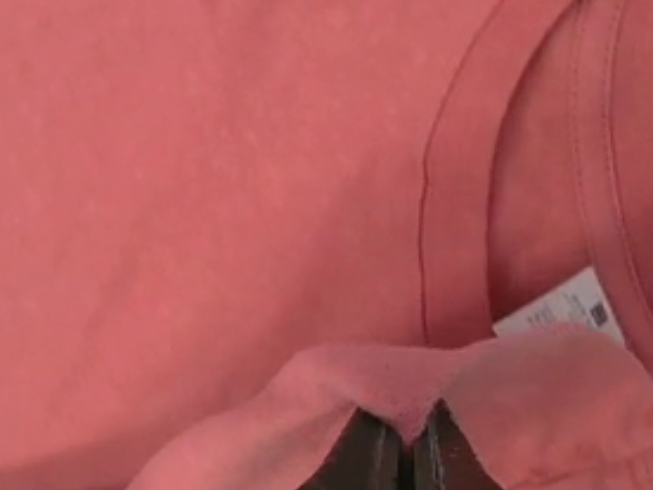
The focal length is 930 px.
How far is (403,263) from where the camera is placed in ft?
0.90

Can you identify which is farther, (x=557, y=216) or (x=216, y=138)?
(x=216, y=138)

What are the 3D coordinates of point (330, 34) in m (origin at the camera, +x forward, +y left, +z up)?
(0.271, -0.002, 0.060)

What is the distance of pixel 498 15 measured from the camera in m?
0.25

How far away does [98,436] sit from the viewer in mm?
324

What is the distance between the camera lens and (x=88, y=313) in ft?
1.04

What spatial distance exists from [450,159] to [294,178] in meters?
0.05

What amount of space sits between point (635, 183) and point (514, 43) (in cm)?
5.0

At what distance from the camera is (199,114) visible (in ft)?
0.95

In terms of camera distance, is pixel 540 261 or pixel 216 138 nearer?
pixel 540 261

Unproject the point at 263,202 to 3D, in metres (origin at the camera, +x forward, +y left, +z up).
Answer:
(0.287, 0.018, 0.012)

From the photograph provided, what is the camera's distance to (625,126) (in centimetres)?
24.3

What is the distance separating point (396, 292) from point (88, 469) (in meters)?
0.13

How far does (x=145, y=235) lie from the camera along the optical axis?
304mm

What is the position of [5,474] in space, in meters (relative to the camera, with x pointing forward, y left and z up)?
(0.342, 0.115, -0.083)

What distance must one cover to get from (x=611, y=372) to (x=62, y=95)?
0.640 ft

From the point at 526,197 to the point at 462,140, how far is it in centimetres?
2.4

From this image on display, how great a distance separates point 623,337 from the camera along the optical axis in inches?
9.79

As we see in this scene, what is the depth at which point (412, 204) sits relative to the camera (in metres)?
0.27

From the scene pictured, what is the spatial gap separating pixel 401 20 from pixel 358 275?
0.244ft

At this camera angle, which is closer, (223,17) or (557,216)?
(557,216)
